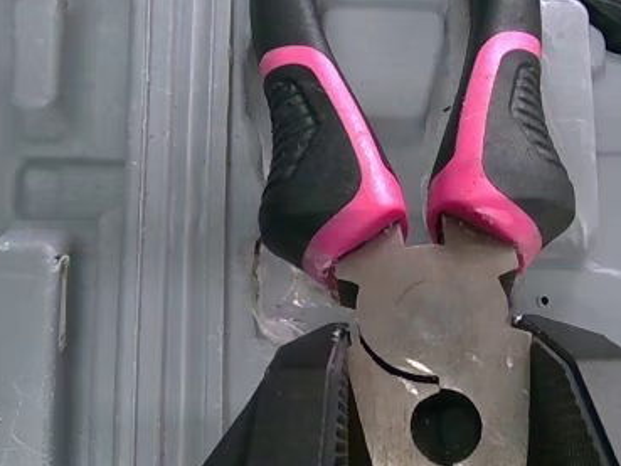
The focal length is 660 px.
How much is the distance from the surface at (x=120, y=106) to the surface at (x=544, y=22)? Reply in plain English.
Looks like 0.093 m.

What's the distance from my viewpoint to the surface at (x=120, y=106)? Reply in plain English.
Looks like 0.149 m.

At what distance from the camera does the surface at (x=295, y=455) appear? Reply in plain English.
I'd estimate 0.065 m.

What's the depth of the surface at (x=172, y=296) in this frame? Reply in plain English.
It's roughly 0.130 m from the lens.

How far is the surface at (x=66, y=110) from where the picture was taken? Reply in plain English.
It's 0.151 m away.

depth from camera for the surface at (x=221, y=98)
Reply in plain English.
It's 0.136 m away.

What's the spatial distance between the surface at (x=221, y=98) and the surface at (x=295, y=455)? Reply in plain English.
It's about 0.088 m.

Quick one: depth of the surface at (x=197, y=93)? Reply in plain English.
That's 0.136 m.

